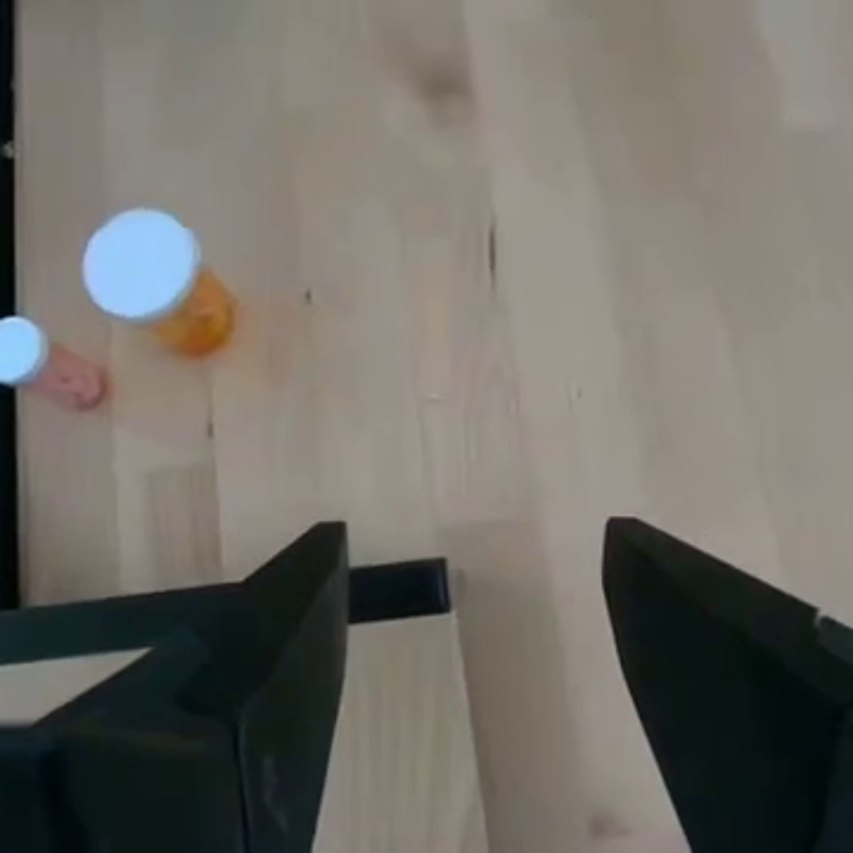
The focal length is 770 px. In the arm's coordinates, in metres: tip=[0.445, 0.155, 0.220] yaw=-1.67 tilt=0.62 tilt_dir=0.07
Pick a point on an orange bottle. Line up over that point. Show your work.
Orange bottle: pixel (157, 280)
Spot straight below the gripper: (499, 596)
Error right in the image ≈ -0.127 m
Error up in the image ≈ 0.117 m
Image right, in the arm's axes = (cos(yaw), sin(yaw)) = (cos(-1.67), sin(-1.67)) = (-0.099, -0.995)
Image up, in the arm's axes = (-sin(yaw), cos(yaw)) = (0.995, -0.099)
Move = error right × image right + error up × image up = -0.127 × (-0.099, -0.995) + 0.117 × (0.995, -0.099) = (0.129, 0.115) m
New position = tip + move = (0.445, 0.155) + (0.129, 0.115) = (0.574, 0.270) m
Length of the move = √(0.129² + 0.115²) = 0.173 m
Lined up already (within 0.02 m)? 0.173 ≥ 0.02, so no
